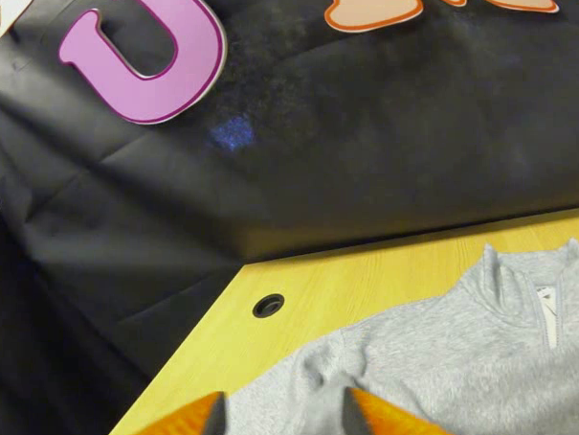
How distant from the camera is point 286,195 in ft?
1.419

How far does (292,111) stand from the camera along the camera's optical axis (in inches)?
14.58

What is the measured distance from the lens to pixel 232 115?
38.8 centimetres

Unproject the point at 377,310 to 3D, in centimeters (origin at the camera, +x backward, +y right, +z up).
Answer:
(-31.7, 9.9, -11.5)

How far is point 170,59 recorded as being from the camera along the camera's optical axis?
0.344 m

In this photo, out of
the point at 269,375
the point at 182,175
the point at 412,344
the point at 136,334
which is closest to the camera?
the point at 412,344

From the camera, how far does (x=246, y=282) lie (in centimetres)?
50.8

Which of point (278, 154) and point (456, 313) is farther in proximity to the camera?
point (278, 154)

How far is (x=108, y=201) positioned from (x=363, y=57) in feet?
1.464

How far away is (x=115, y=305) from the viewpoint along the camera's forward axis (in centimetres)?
51.7

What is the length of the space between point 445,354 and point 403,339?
0.165ft

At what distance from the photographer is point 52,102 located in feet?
1.265

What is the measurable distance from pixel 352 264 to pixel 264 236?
14.7cm

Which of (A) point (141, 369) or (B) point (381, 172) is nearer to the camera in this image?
(B) point (381, 172)

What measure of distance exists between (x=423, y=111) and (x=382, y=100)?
0.162 feet

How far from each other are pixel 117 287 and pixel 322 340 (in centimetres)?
42.0

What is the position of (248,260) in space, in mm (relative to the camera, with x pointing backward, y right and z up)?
(-531, -72, -84)

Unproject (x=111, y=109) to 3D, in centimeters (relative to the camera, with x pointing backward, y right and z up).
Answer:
(-39.8, -27.0, 20.4)

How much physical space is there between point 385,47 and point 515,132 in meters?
0.185

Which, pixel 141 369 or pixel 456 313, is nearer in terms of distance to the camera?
pixel 456 313

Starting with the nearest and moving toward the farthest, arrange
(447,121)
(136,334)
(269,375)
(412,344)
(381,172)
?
(412,344) < (269,375) < (447,121) < (381,172) < (136,334)

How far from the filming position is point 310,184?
16.21 inches

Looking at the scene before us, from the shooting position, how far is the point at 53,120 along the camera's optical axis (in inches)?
15.59
